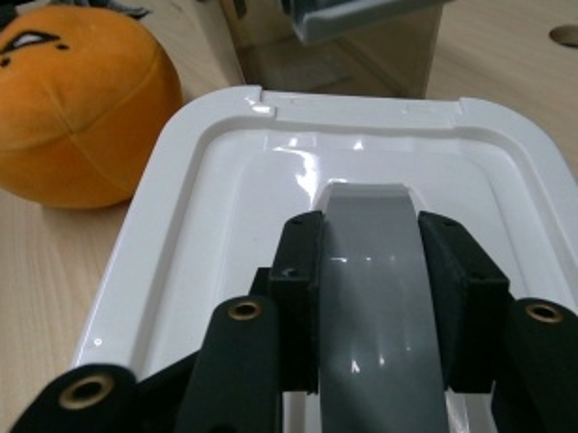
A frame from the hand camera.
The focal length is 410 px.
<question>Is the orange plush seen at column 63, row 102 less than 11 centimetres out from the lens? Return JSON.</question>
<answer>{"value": false}</answer>
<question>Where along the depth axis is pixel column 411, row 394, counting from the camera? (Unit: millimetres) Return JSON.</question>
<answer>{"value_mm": 69}</answer>
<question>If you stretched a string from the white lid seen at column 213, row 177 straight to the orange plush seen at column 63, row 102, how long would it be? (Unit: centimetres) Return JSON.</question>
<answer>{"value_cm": 10.6}</answer>
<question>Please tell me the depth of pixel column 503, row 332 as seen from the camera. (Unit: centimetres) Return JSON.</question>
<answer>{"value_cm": 6.4}</answer>
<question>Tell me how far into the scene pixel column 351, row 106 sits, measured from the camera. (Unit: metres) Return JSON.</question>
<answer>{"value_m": 0.176}</answer>
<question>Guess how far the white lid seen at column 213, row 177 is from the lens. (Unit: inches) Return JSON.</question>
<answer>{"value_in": 6.2}</answer>
